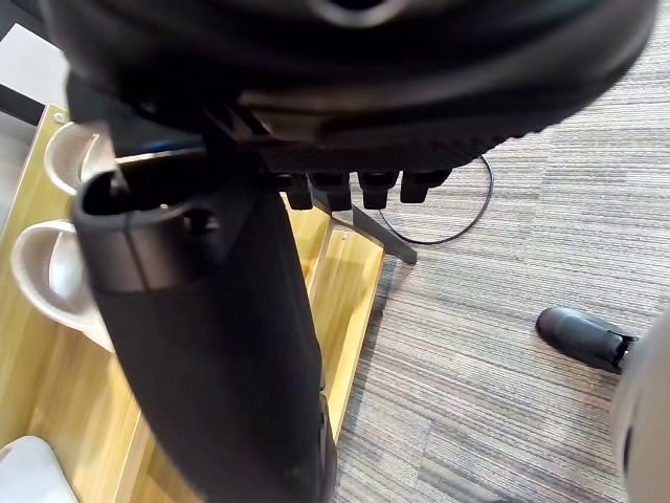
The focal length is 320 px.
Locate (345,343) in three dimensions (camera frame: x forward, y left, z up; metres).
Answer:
(0.563, -0.009, -0.155)

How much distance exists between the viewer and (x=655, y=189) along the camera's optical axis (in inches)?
18.55

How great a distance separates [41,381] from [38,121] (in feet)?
0.946

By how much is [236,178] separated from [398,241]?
1.722 feet

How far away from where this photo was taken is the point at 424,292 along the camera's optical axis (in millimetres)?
611

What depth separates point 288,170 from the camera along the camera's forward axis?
62 millimetres

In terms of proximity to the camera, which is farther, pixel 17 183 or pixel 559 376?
pixel 559 376

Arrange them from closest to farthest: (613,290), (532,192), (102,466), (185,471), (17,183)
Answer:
(185,471) → (102,466) → (17,183) → (613,290) → (532,192)

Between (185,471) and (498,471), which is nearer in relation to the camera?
(185,471)

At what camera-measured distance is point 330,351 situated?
0.559 m

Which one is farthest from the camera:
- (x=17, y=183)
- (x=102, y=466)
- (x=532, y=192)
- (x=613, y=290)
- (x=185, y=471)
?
(x=532, y=192)

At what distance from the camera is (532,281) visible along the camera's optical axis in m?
0.526

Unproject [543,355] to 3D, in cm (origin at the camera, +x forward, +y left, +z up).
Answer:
(49.7, -32.0, -15.6)

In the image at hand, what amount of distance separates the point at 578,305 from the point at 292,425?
1.873 feet

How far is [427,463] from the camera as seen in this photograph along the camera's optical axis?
21.33 inches

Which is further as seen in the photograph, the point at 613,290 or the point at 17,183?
the point at 613,290

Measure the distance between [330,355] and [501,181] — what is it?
1.467 ft

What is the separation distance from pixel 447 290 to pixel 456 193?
0.193 metres

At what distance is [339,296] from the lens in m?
0.565

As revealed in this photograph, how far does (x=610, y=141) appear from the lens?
51.2 cm

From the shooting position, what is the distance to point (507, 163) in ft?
1.923

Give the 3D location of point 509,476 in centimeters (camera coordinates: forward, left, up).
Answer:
(48.3, -25.9, -33.8)

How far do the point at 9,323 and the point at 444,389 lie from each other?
1.973ft
